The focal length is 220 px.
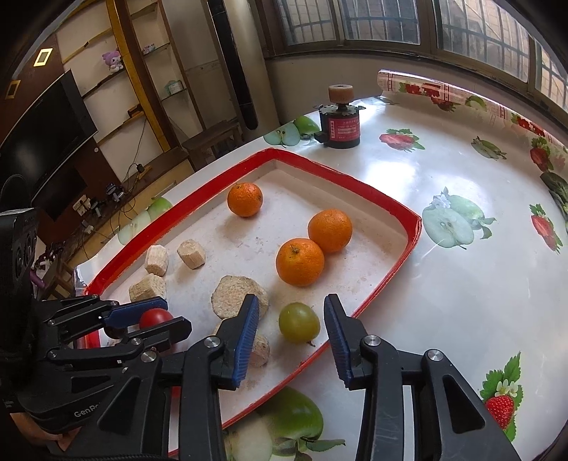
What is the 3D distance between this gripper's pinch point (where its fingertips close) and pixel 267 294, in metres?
0.040

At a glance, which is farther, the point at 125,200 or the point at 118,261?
the point at 125,200

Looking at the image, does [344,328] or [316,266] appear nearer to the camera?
[344,328]

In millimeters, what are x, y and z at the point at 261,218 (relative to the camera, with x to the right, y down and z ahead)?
(-29, -26, 218)

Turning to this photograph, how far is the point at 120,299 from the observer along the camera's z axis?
18.4 cm

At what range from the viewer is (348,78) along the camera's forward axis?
113.0 centimetres

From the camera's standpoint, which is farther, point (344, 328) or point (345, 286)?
point (345, 286)

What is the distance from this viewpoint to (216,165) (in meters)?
0.277

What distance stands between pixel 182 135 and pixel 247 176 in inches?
73.70

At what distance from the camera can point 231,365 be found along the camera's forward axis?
0.069m

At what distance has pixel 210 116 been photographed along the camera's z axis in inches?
65.56

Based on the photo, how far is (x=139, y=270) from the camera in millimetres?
205

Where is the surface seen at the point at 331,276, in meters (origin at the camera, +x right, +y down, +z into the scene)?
(0.032, 0.024, 0.165)

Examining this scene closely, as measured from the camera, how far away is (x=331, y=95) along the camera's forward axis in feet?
0.780

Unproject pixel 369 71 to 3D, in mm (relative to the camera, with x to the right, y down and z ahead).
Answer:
(503, -1089, 981)

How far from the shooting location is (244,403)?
11.5cm

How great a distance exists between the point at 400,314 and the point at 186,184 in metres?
0.285

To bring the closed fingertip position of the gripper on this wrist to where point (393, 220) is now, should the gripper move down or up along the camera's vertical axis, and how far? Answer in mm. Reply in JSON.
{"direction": "up", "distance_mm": 56}

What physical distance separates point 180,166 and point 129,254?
1.551 meters

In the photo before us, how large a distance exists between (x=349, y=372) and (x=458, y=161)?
327 millimetres

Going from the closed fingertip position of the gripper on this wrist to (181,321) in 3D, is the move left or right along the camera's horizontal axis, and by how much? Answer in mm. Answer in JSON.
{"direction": "left", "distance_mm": 78}

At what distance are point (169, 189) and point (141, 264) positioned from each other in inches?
61.28

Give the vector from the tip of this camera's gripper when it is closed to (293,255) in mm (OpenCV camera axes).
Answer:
(2, -29, 19)

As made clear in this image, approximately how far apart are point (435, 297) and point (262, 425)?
0.154 meters

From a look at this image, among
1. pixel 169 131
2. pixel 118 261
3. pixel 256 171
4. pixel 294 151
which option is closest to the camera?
pixel 118 261

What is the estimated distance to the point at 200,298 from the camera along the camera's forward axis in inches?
6.77

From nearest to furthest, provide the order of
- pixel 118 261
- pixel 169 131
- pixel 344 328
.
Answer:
pixel 344 328, pixel 118 261, pixel 169 131
